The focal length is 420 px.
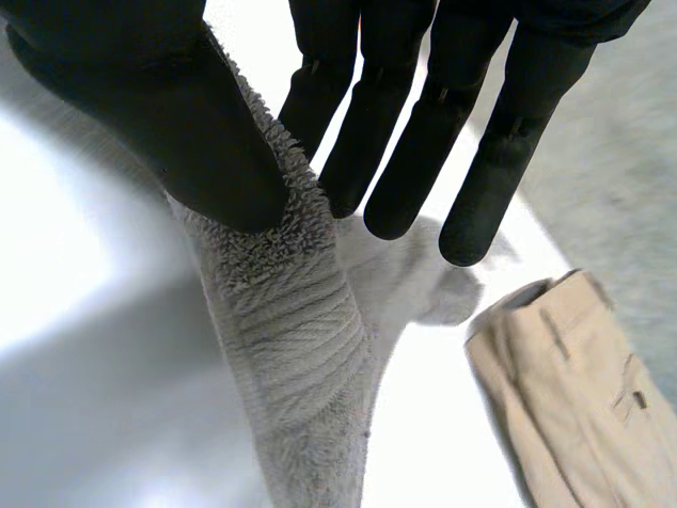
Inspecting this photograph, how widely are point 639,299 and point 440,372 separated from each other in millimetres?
439

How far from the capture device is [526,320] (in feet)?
1.07

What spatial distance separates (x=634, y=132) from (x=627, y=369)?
34.1 cm

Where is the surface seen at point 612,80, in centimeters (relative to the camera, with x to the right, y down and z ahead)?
(36.3, -23.0, 55.5)

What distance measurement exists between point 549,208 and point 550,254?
9.0cm

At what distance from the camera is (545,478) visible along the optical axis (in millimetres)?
308

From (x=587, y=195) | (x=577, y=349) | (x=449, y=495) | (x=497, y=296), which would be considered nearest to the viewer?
(x=449, y=495)

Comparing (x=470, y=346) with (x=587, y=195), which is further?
(x=587, y=195)

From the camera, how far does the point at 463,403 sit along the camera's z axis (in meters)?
0.32

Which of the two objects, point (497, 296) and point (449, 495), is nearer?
point (449, 495)

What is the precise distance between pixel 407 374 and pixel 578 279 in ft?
0.71

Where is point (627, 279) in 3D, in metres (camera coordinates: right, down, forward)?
(0.410, 0.036, 0.597)

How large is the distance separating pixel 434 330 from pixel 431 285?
0.150ft

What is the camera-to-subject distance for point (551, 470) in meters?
0.31

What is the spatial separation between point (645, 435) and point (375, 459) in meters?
0.24

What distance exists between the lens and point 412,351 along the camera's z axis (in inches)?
12.84

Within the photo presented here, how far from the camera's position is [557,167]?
616 mm

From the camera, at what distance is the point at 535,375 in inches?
12.65

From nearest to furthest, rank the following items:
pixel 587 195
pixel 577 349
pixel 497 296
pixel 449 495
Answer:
pixel 449 495
pixel 577 349
pixel 497 296
pixel 587 195

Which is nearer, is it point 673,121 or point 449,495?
point 449,495

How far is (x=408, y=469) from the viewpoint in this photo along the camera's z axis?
0.27 m

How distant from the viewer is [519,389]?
329 mm

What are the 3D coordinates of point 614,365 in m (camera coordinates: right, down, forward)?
(0.241, 0.097, 0.367)
